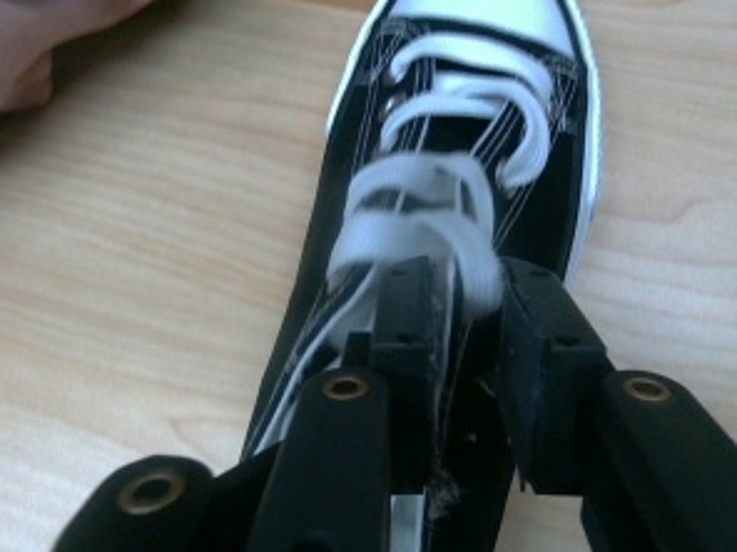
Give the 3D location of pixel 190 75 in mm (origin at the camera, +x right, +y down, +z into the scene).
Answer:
(-73, -83, 231)

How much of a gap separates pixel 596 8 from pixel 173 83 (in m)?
0.178

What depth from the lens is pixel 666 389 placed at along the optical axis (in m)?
0.069

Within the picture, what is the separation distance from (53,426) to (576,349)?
0.599 feet

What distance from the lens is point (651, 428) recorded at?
0.200ft

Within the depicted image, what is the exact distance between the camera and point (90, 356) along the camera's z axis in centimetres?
19.6

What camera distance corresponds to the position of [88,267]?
0.207m

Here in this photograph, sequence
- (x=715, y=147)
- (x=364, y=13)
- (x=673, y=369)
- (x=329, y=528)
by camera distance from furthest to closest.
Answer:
(x=364, y=13)
(x=715, y=147)
(x=673, y=369)
(x=329, y=528)

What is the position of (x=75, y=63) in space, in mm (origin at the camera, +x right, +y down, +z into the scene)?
(-124, -91, 240)

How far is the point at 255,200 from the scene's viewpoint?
8.21 inches

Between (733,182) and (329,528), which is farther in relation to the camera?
(733,182)

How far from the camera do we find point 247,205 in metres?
0.208

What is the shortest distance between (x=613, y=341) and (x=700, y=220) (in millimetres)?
57

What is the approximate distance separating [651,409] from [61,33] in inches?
8.30

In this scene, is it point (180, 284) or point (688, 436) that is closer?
point (688, 436)

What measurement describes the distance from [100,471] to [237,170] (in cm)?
11.5

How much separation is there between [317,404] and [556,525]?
127 millimetres

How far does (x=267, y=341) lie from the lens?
190mm

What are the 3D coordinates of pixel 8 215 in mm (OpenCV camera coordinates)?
(-138, -23, 219)

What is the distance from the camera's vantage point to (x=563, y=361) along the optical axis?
73 millimetres

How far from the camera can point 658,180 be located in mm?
191

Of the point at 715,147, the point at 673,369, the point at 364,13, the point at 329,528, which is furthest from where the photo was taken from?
the point at 364,13
